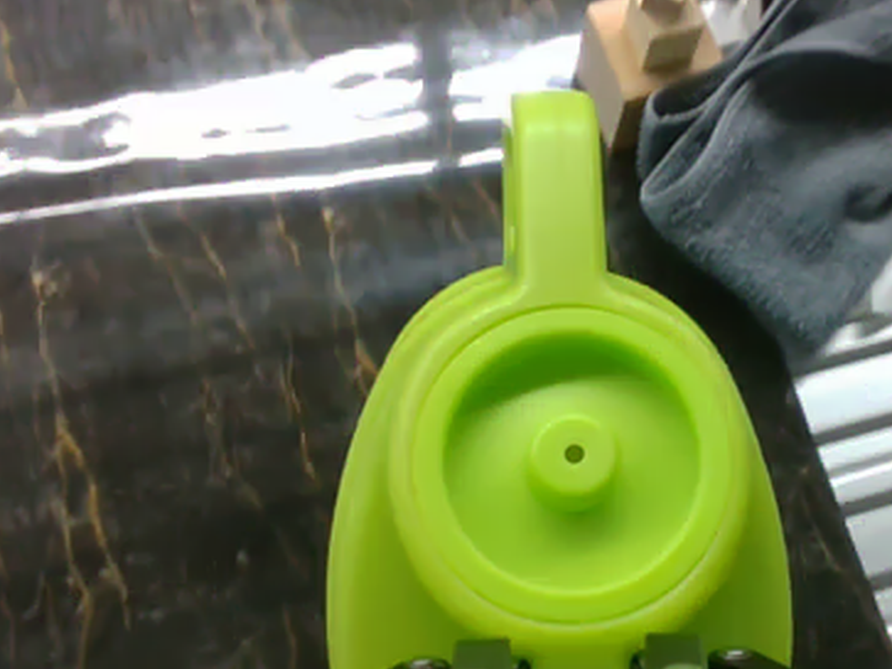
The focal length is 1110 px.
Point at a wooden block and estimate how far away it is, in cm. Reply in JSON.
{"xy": [620, 82], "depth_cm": 58.1}
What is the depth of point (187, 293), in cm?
57.5
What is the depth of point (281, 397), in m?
0.565
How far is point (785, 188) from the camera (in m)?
0.595
